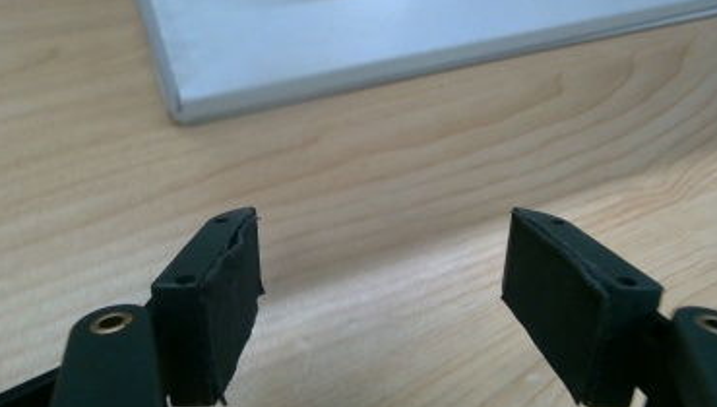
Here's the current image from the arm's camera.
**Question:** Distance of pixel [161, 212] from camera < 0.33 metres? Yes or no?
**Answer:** Yes.

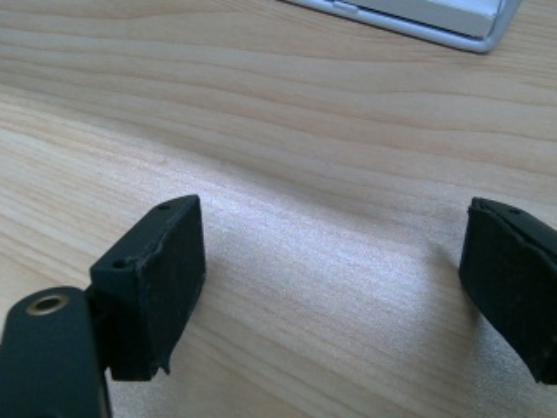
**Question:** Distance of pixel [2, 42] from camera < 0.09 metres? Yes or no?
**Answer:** No.

